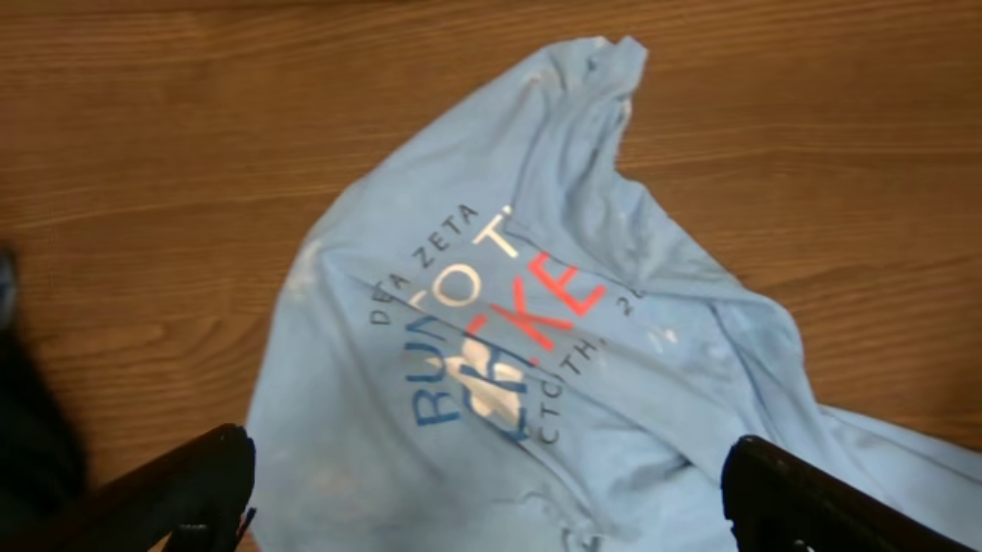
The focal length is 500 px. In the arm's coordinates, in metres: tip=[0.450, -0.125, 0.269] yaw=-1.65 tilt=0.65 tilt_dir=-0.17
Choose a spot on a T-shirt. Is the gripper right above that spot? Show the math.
T-shirt: pixel (527, 365)
Where the gripper would land: (462, 395)
Gap right in the picture ~ 0.047 m
Gap up in the picture ~ 0.022 m
Picture right, in the arm's axes = (cos(yaw), sin(yaw)) = (cos(-1.65), sin(-1.65)) = (-0.079, -0.997)
Picture up, in the arm's axes = (-sin(yaw), cos(yaw)) = (0.997, -0.079)
Move = gap right * picture right + gap up * picture up = 0.047 * (-0.079, -0.997) + 0.022 * (0.997, -0.079) = (0.018, -0.049) m
Target = tip + move = (0.450, -0.125) + (0.018, -0.049) = (0.468, -0.174) m
Distance to move = sqrt(0.018**2 + (-0.049)**2) = 0.052 m
Lined up (within 0.02 m)? 0.052 >= 0.02, so no
